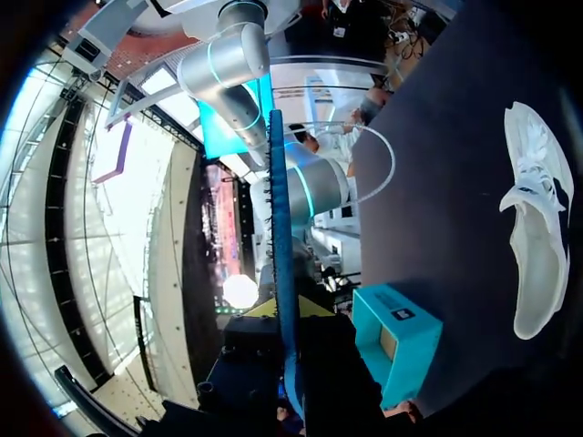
more distant: the surface at (x=164, y=123) or the surface at (x=385, y=195): surface at (x=164, y=123)
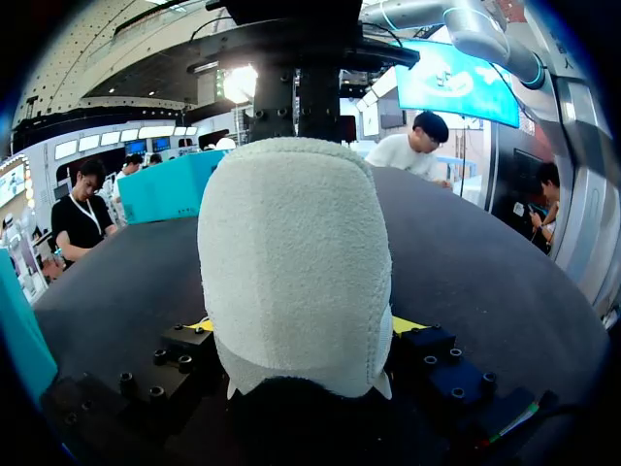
more distant: the surface at (x=256, y=123) or the surface at (x=375, y=90): surface at (x=375, y=90)
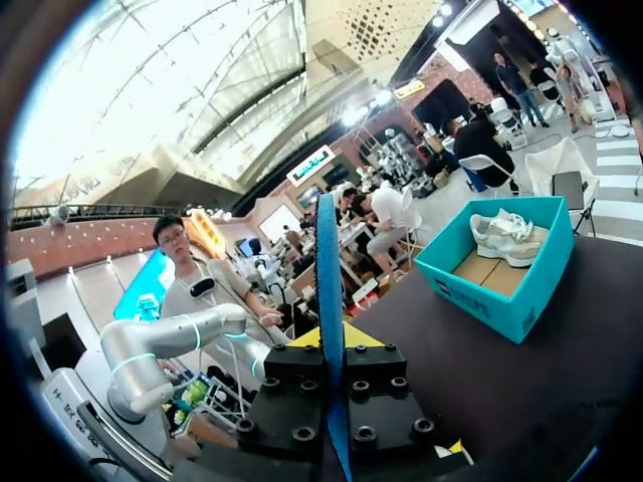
more distant: the surface at (x=267, y=84) or the surface at (x=356, y=389): surface at (x=267, y=84)
